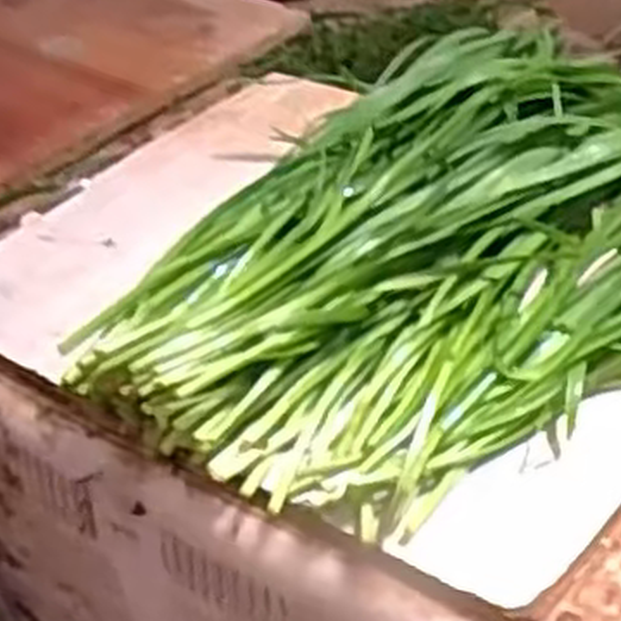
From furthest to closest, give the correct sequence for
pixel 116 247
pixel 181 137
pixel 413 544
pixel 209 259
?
pixel 181 137
pixel 116 247
pixel 209 259
pixel 413 544

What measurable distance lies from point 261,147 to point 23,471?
1.051 ft

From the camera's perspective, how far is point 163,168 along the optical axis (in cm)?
89.5

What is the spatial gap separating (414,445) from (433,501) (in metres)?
0.029

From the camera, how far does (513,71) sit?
0.776m

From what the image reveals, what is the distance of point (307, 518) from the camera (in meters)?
0.560

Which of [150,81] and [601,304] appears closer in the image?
[601,304]

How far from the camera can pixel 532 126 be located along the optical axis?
2.362 ft

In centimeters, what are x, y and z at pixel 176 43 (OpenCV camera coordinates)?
(-11.5, -23.2, 103.6)

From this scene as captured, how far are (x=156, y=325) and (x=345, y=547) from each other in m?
0.170

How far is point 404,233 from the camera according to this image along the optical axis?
0.655 m

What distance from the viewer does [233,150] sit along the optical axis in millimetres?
894

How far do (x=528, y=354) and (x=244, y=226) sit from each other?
201mm

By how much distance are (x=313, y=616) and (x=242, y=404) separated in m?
0.114

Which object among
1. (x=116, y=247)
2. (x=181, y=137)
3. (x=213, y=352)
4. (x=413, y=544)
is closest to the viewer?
(x=413, y=544)

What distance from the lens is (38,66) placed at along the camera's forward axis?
1.037m

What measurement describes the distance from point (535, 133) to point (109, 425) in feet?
1.026

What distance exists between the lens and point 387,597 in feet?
1.717

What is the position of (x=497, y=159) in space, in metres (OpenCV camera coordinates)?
(0.115, -0.092, 0.697)

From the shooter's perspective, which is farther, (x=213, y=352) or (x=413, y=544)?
(x=213, y=352)

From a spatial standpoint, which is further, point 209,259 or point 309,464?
point 209,259

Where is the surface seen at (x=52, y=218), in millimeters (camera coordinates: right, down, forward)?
(-184, -65, 852)

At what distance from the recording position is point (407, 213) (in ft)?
2.174
